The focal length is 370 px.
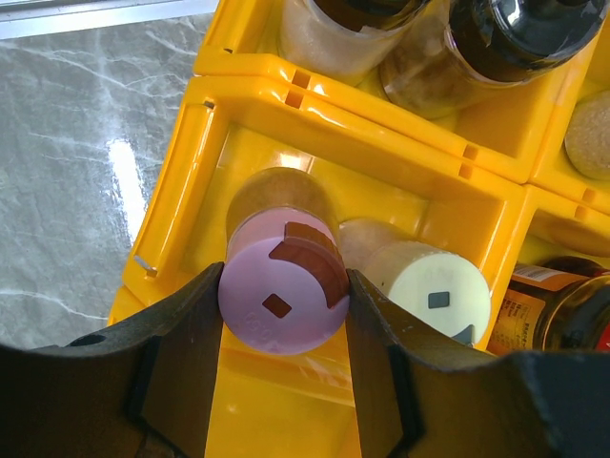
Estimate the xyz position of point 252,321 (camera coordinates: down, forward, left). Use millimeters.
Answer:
(28, 118, 16)

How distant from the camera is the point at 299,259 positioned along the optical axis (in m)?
0.114

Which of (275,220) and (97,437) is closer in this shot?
(97,437)

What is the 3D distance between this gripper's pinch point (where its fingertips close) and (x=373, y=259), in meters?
0.043

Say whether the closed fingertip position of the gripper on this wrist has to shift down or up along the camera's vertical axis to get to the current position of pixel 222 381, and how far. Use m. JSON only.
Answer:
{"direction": "down", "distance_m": 0.024}

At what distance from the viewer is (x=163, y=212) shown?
0.648ft

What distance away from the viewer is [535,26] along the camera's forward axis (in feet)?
0.465

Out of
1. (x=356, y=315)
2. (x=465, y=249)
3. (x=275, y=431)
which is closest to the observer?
(x=356, y=315)

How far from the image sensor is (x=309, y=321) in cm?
11.8

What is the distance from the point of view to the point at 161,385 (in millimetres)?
60

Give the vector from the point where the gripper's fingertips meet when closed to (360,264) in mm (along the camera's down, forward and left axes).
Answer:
(-2, 27, -33)

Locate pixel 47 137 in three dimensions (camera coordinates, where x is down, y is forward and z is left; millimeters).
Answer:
(-56, 221, 154)

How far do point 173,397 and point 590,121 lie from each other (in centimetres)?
29.9

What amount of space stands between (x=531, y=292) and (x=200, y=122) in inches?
7.35

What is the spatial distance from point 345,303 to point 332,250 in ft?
0.077

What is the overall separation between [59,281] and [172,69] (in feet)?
0.487

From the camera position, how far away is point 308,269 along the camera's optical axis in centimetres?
11.4

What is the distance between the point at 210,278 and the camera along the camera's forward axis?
4.74 inches

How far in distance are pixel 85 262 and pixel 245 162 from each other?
11.7 cm

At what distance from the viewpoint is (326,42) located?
0.172 metres

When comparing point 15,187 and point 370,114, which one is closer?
point 370,114

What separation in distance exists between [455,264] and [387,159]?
67 mm

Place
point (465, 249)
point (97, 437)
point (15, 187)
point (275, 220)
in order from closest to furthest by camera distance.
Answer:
point (97, 437) < point (275, 220) < point (465, 249) < point (15, 187)

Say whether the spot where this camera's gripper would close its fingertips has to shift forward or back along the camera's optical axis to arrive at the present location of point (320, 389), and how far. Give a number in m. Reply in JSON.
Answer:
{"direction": "forward", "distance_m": 0.026}

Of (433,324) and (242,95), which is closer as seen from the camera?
(433,324)

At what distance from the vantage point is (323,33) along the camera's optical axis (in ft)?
0.543

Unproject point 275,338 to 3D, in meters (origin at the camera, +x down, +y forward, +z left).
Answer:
(0.035, 0.121, 0.009)
